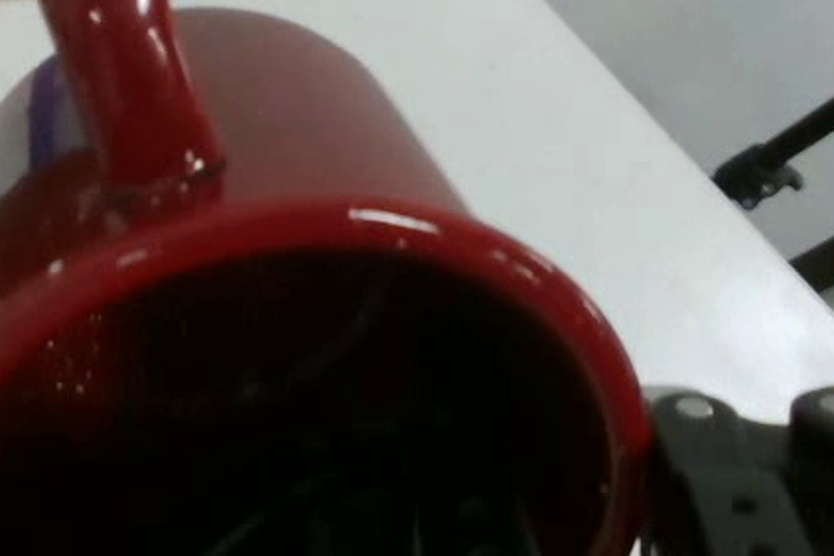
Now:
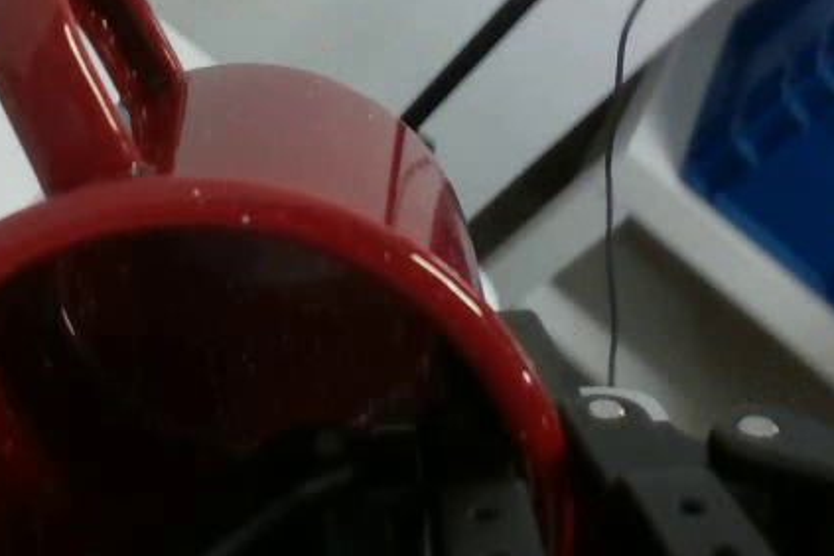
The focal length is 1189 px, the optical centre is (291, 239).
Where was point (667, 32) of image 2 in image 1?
out of view
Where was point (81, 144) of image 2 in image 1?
moved
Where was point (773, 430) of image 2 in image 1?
on the gripper
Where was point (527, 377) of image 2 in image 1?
moved
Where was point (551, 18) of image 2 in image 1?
out of view
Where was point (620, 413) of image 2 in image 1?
on the gripper
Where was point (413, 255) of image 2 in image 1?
moved
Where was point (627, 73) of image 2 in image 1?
out of view
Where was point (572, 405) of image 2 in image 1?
on the gripper
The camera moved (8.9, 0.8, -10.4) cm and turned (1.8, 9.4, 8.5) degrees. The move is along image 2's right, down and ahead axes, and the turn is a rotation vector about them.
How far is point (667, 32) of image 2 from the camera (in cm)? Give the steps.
Same point in image 1: out of view, so can't triangulate
Depth ≈ 94.7 cm
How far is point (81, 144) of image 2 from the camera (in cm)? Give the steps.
Same point in image 1: it moved, so can't triangulate
Depth ≈ 15.1 cm
